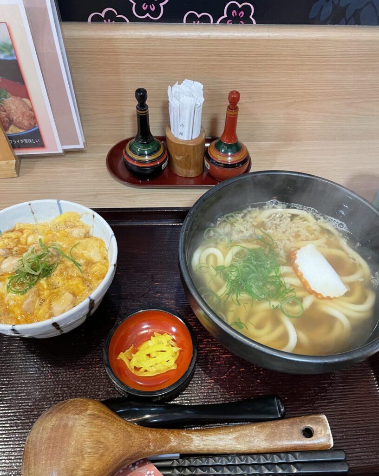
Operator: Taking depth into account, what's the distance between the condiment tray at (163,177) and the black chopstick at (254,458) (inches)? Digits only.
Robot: 14.3
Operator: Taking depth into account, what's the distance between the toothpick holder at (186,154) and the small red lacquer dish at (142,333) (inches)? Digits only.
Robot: 9.5
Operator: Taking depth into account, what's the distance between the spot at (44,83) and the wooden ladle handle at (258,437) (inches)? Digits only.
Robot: 17.8
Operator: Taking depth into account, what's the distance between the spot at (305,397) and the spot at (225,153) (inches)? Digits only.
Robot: 12.0
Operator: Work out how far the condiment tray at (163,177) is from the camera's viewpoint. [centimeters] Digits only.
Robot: 69.4
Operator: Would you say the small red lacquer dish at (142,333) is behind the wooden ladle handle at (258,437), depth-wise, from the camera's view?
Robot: yep
